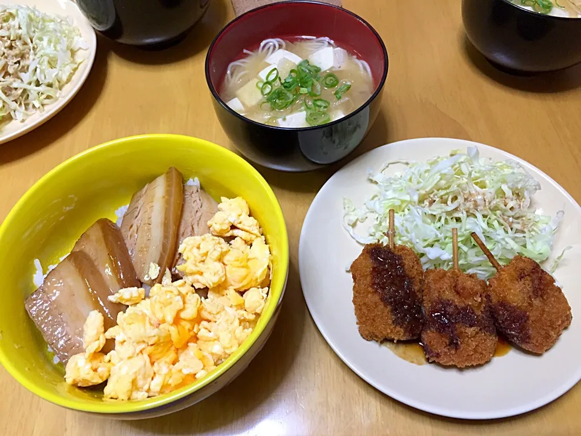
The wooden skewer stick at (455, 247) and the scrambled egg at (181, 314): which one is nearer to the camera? the scrambled egg
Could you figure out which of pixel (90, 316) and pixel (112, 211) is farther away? pixel (112, 211)
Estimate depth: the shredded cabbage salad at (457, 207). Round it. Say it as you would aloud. thirty-eight centimetres
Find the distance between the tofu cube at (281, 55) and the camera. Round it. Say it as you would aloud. forty centimetres
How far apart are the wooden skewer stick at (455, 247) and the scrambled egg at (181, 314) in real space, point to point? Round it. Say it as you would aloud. sixteen centimetres
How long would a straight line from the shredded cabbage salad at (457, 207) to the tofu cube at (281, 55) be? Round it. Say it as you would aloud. fifteen centimetres
